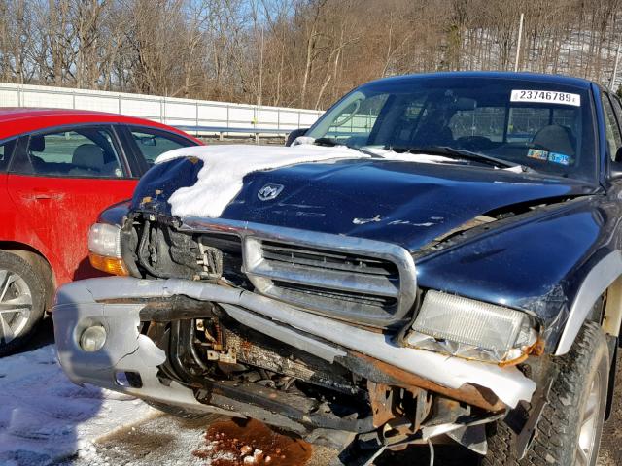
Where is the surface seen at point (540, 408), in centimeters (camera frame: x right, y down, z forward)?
(82, 62, 216)

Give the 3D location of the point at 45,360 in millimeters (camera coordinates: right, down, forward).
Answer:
(-1878, 903, 4293)

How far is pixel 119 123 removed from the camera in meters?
5.41

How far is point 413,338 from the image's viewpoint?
6.65 ft

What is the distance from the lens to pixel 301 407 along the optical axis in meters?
2.43

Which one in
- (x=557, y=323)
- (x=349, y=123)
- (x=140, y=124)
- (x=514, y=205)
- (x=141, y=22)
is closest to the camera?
(x=557, y=323)

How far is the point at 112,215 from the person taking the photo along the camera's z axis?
317cm

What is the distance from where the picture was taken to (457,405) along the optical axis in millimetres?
2098

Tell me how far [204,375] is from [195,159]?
1.06 m

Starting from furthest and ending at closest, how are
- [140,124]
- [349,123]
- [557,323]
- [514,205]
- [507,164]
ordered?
[140,124]
[349,123]
[507,164]
[514,205]
[557,323]

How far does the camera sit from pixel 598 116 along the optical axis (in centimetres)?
337

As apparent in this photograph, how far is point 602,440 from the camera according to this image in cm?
354

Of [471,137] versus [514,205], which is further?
[471,137]

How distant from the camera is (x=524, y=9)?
212ft

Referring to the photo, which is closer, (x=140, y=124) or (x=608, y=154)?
(x=608, y=154)

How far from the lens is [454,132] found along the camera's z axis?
139 inches

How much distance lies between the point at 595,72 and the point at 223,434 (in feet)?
244

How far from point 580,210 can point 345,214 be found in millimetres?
1114

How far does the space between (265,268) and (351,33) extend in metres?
46.0

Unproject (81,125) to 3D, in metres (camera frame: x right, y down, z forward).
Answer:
(-1.92, -0.90, 5.07)

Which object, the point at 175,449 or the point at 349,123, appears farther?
the point at 349,123

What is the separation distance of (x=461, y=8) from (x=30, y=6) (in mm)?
44672

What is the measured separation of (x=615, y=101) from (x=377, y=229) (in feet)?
9.56
